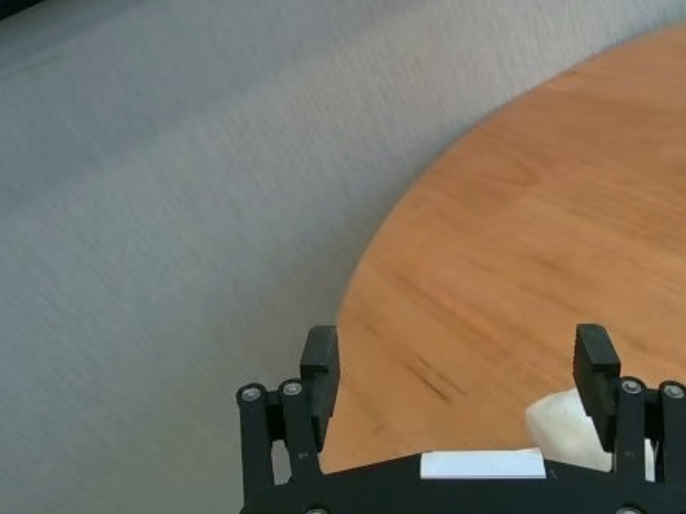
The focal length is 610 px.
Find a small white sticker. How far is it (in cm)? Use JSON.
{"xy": [482, 466], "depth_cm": 10.5}
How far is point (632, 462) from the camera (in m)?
0.116
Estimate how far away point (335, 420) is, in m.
0.333
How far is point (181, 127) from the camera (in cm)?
47.1
